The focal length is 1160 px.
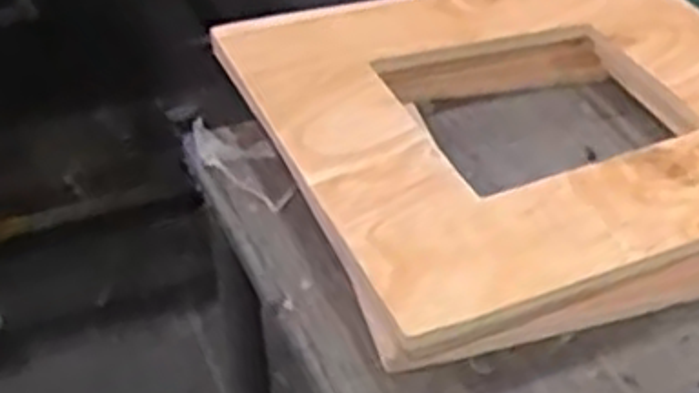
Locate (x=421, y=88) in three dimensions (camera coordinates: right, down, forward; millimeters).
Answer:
(72, -108, 1152)

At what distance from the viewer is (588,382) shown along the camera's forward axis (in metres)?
0.83

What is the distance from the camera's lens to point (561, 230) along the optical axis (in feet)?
2.92

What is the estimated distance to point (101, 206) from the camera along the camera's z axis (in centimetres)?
188.4

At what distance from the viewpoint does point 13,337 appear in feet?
5.34

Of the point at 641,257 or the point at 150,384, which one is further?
the point at 150,384

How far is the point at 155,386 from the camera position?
1.52 metres

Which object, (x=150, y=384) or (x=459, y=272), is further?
(x=150, y=384)

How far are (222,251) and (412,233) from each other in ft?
1.38

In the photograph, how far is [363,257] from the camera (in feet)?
2.85

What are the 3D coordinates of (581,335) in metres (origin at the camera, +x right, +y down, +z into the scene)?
(0.176, 0.106, 0.876)

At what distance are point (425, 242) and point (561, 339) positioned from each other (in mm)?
127

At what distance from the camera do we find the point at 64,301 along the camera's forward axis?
1.75 m

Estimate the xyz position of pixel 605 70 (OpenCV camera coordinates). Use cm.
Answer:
(25.5, -12.6, 114.9)

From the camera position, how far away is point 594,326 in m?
0.88

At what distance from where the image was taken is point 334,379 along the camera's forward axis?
33.78 inches

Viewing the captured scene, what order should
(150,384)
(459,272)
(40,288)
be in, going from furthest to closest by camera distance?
1. (40,288)
2. (150,384)
3. (459,272)

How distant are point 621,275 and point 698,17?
387mm

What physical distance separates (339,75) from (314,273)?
0.21 meters

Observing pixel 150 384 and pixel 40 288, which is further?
pixel 40 288

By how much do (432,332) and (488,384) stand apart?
7.1 cm

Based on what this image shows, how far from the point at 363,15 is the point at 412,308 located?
437mm

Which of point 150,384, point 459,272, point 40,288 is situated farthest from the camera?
point 40,288
